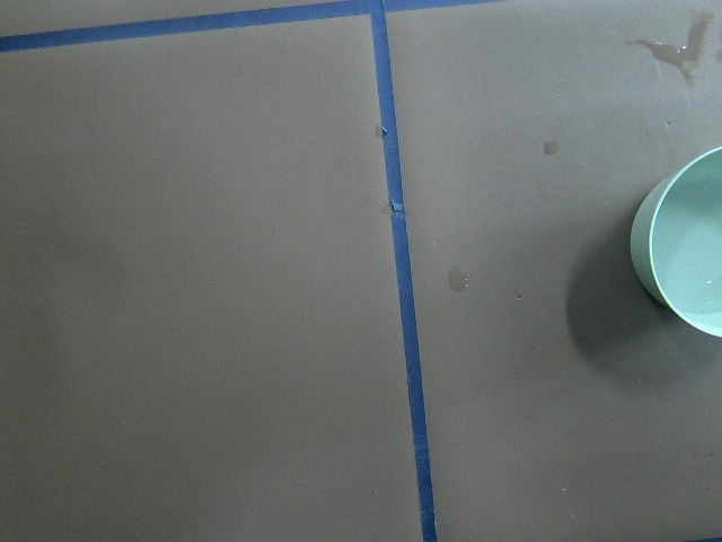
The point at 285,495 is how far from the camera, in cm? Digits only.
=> 35.8
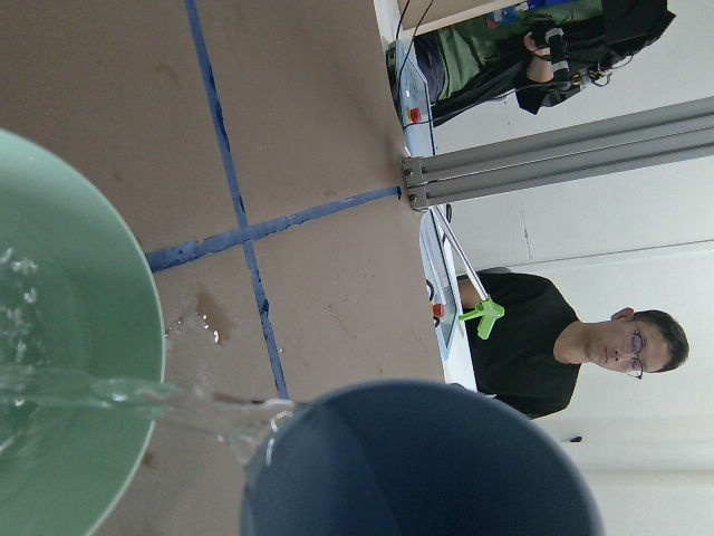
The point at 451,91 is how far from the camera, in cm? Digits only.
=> 153.5
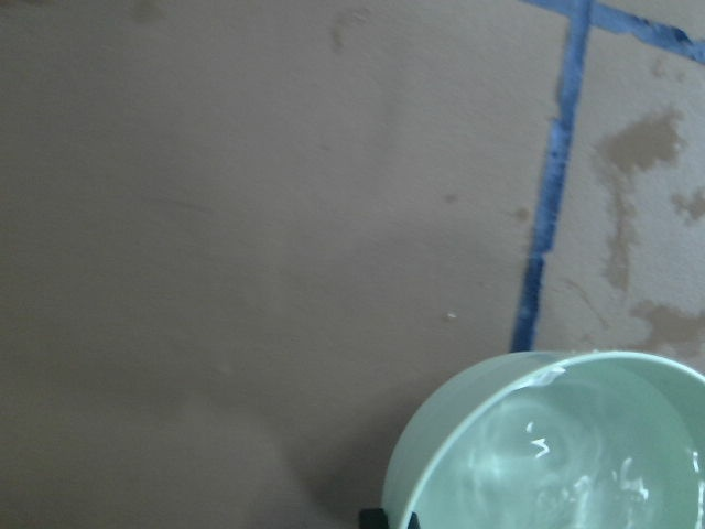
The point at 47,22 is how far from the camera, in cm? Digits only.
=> 17.2
